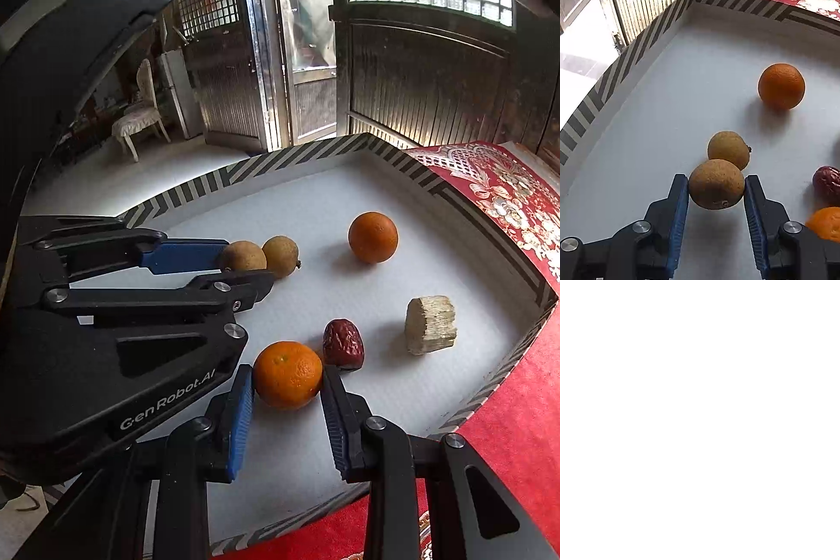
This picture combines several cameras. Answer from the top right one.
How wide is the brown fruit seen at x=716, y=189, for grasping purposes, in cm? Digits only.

2.7

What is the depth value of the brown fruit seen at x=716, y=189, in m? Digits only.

0.109

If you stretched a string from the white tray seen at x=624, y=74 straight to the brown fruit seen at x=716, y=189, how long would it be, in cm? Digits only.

11.0

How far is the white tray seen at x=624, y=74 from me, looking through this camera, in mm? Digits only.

164

